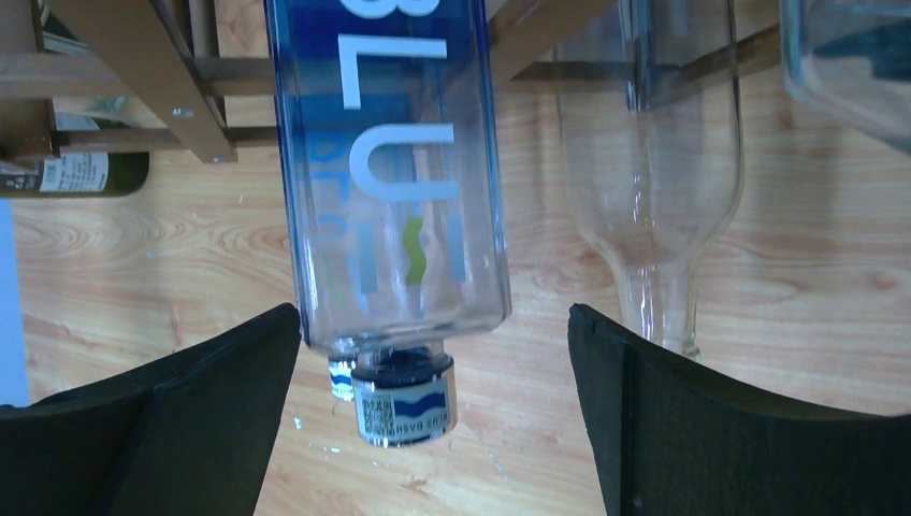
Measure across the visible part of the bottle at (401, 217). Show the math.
Physical size ~ 5.9 cm
Edges: (289, 227), (501, 209)
Size in pixels = sqrt((501 - 289)**2 + (227 - 209)**2) = 213 px
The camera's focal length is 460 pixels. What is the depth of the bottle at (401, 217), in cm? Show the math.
Distance from the camera = focal length * physical size / size in pixels = 460 * 5.9 / 213 = 12.7 cm
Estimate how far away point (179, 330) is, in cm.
44.2
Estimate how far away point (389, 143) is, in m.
0.123
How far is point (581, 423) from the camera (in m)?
0.272
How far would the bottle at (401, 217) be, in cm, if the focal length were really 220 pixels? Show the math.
Distance from the camera = focal length * physical size / size in pixels = 220 * 5.9 / 213 = 6.1 cm
